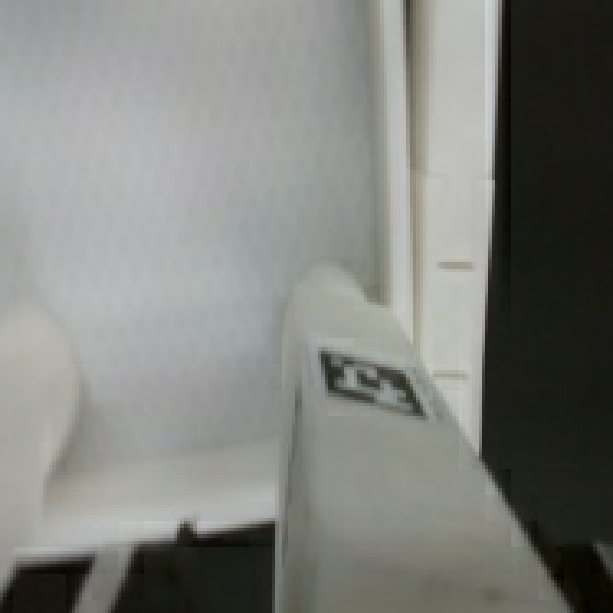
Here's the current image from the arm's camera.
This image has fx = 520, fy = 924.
Operator: Point (99, 365) — depth? Report lengths in metres.
Robot: 0.188 m.
Operator: Estimate the distance between the camera and point (152, 280). Report lengths in metres.
Robot: 0.185 m.
Operator: Range to point (545, 168)? Report lengths in metres.
Robot: 0.188 m.
Operator: Let me know the depth of point (47, 263). Report lengths in metres.
Robot: 0.183 m.
